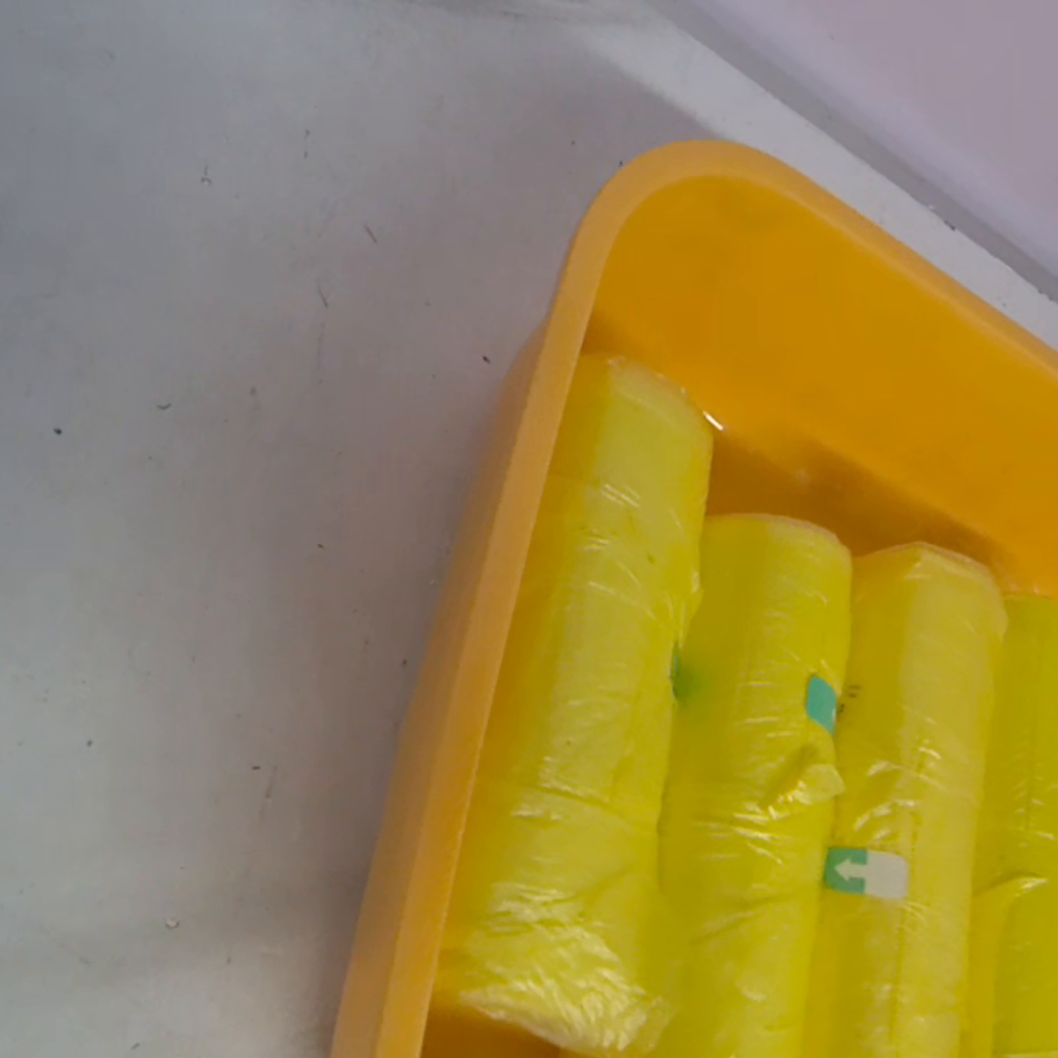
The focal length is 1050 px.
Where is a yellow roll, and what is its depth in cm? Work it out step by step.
Position in the image: (560, 853)
Edge pixels: (543, 1035), (653, 376)
Apparent span = sqrt((653 - 543)^2 + (1035 - 376)^2) = 668 px
Physical span ≈ 13.2 cm
Depth = focal length * physical span / apparent span = 1050 * 13.2 / 668 = 20.7 cm
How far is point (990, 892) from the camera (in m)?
0.268
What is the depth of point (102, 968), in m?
0.208
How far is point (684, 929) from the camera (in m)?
0.219
